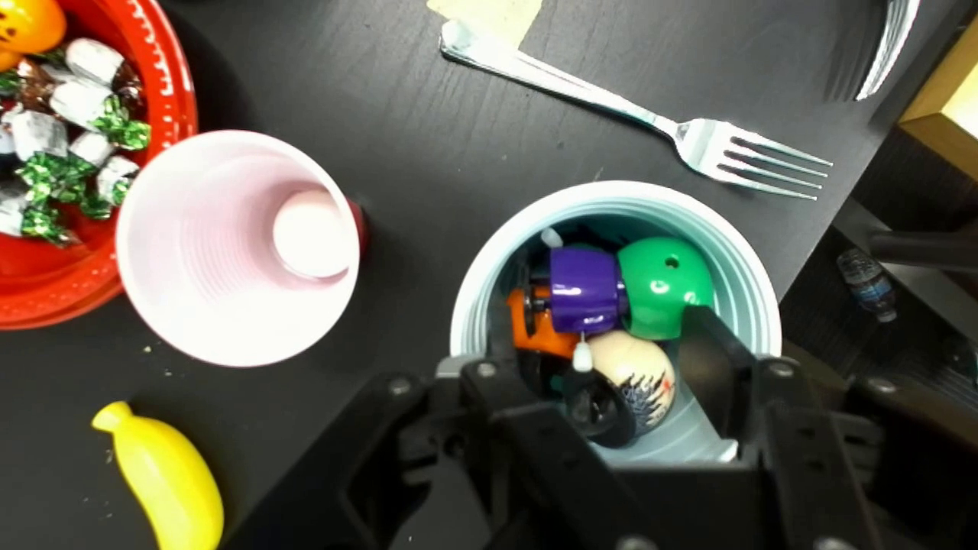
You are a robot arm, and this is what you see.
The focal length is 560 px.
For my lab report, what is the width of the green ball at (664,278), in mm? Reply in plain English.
The estimated width of the green ball at (664,278) is 26 mm.

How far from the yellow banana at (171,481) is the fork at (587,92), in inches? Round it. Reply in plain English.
The vector from the fork at (587,92) to the yellow banana at (171,481) has a length of 11 in.

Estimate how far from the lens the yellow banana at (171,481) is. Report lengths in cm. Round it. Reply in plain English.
Looking through the camera, the yellow banana at (171,481) is about 27 cm away.

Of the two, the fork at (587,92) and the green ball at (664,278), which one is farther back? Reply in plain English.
Between the fork at (587,92) and the green ball at (664,278), the more distant from the lens is the fork.

